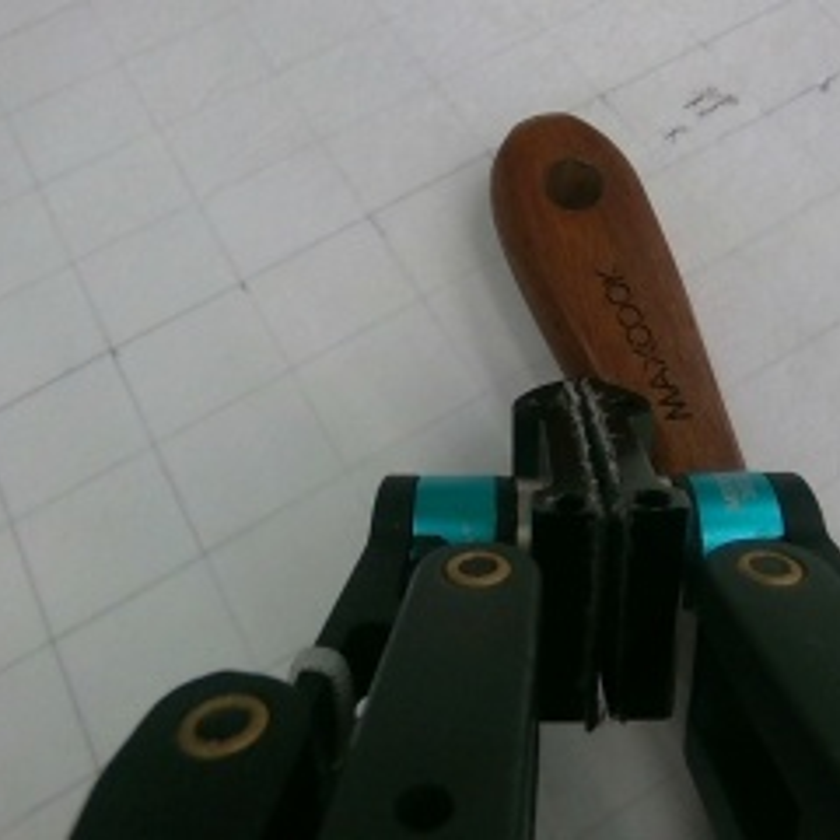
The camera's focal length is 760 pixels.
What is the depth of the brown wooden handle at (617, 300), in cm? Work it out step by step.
Real size ~ 1.9 cm
Opposite edges: (542, 332), (677, 275)
Size in pixels = sqrt((677 - 542)**2 + (332 - 275)**2) = 147 px
Distance = focal length * real size / size in pixels = 760 * 1.9 / 147 = 9.8 cm
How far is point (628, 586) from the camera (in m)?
0.074
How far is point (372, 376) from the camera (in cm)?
11.9
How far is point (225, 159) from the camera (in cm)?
13.6
